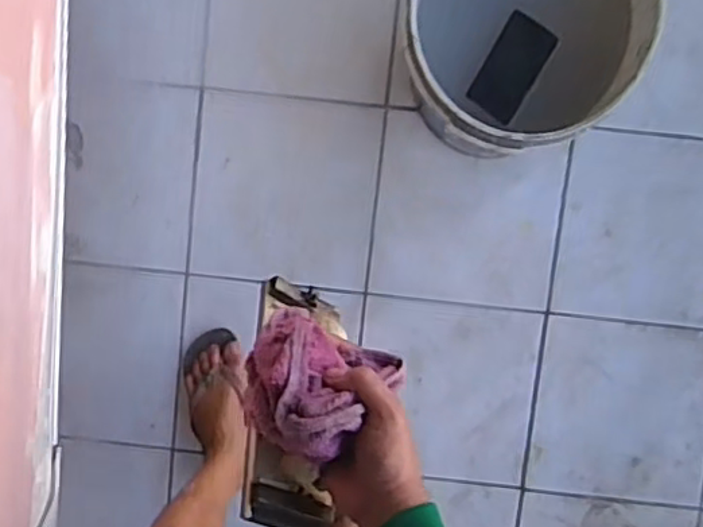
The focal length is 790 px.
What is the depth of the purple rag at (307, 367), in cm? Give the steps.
Edges: (266, 321), (398, 386)
Real size ≈ 11.1 cm
Apparent size = √((398 − 266)² + (386 − 321)²) = 147 px
Distance = focal length × real size / apparent size = 790 × 11.1 / 147 = 59.7 cm
